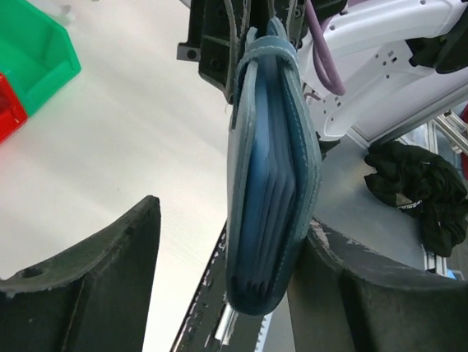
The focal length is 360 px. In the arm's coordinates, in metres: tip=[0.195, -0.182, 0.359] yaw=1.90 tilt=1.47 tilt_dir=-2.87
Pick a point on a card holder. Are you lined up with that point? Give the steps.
Card holder: at (274, 166)
Spot straight below the gripper: (69, 315)
Gap right in the picture ≈ -0.014 m, after correcting for the viewing angle (in raw pixels, the point is right of the landing spot)
Gap up in the picture ≈ -0.017 m, after correcting for the viewing angle (in raw pixels, the point is above the landing spot)
Picture right, in the arm's axes = (cos(yaw), sin(yaw)) = (cos(1.90), sin(1.90)) = (-0.323, 0.946)
Picture up, in the arm's axes = (-sin(yaw), cos(yaw)) = (-0.946, -0.323)
Move = gap right × picture right + gap up × picture up = -0.014 × (-0.323, 0.946) + (-0.017) × (-0.946, -0.323) = (0.021, -0.008) m
New position = tip + move = (0.195, -0.182) + (0.021, -0.008) = (0.216, -0.190) m
Length of the move = √(0.021² + (-0.008)²) = 0.022 m
Lined up (within 0.02 m)? 0.022 ≥ 0.02, so no
